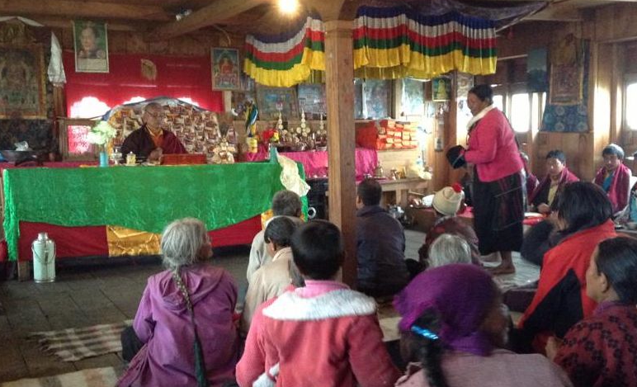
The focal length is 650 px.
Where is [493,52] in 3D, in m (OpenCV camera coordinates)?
(1.86, -1.50, 6.94)

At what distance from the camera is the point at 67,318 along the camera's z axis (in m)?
4.70

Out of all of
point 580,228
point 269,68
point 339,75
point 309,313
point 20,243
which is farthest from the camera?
point 269,68

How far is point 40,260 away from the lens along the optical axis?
572 centimetres

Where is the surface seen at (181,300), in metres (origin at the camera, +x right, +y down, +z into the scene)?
(-0.65, 0.51, 3.09)

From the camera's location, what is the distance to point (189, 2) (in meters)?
7.75

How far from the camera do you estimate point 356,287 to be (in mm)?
4683

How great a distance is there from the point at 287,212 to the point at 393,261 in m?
0.92

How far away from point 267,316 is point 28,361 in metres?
2.46

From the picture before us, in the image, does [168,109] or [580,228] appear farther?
[168,109]

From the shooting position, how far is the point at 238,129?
9011 millimetres

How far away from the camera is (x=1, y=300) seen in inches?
203

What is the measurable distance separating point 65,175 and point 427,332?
5.13m

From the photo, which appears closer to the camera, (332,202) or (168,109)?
(332,202)

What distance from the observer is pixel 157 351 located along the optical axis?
3.22 meters

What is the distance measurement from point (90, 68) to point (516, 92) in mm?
6103

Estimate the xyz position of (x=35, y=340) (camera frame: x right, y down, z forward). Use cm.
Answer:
(-181, 94, 420)

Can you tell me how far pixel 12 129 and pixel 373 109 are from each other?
485cm

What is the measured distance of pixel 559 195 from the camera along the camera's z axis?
9.53 ft

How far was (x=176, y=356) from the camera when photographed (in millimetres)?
3187

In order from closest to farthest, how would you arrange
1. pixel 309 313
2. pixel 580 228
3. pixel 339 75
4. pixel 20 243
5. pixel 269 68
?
pixel 309 313
pixel 580 228
pixel 339 75
pixel 20 243
pixel 269 68

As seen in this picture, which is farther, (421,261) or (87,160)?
(87,160)

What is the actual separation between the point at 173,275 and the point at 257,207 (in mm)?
3547
